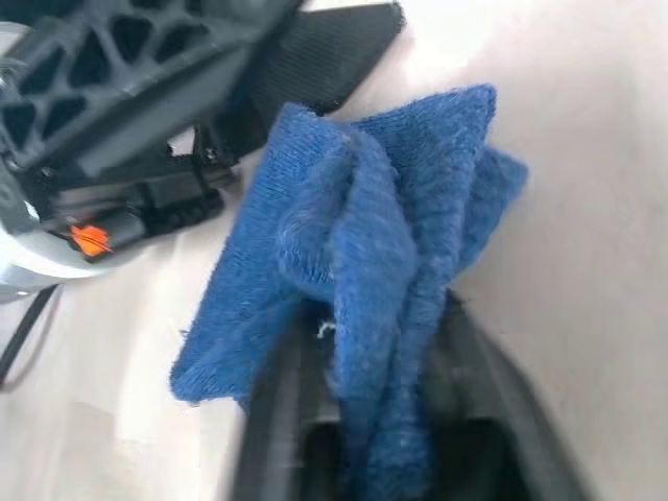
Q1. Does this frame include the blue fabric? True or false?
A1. True

